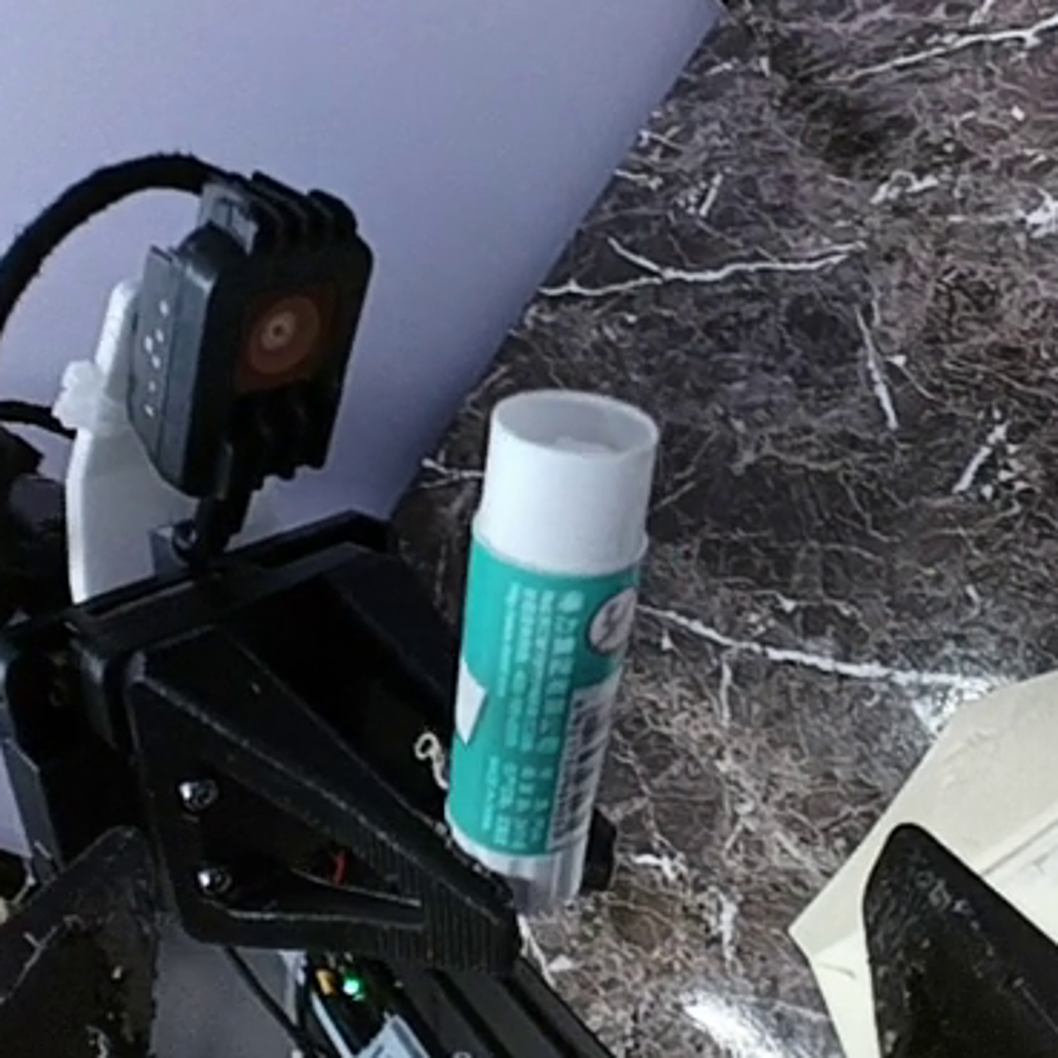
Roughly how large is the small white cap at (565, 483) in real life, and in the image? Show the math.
True size ≈ 2.4 cm
Endpoints: (554, 571), (578, 395)
Apparent size = √((578 - 554)² + (571 - 395)²) = 178 px
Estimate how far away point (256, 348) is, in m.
0.161
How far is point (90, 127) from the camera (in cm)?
61.8
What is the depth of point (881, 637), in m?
0.403
